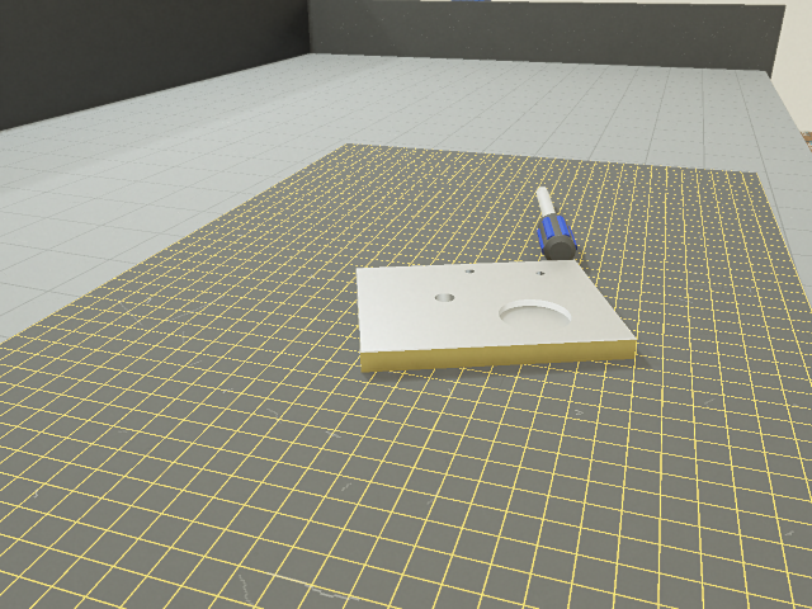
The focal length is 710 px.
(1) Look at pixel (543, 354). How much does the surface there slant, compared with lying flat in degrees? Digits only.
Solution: 90
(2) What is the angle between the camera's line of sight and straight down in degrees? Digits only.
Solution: 64
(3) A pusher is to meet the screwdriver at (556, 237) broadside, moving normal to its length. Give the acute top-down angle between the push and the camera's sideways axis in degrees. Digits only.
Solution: 5
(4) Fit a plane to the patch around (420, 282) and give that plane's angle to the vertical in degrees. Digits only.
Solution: 90
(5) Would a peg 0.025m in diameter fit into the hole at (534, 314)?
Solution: Yes
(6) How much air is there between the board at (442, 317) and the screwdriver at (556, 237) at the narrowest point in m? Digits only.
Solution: 0.013
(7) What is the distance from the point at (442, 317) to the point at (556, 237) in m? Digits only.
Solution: 0.121
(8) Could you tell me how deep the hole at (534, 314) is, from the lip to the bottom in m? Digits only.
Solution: 0.004
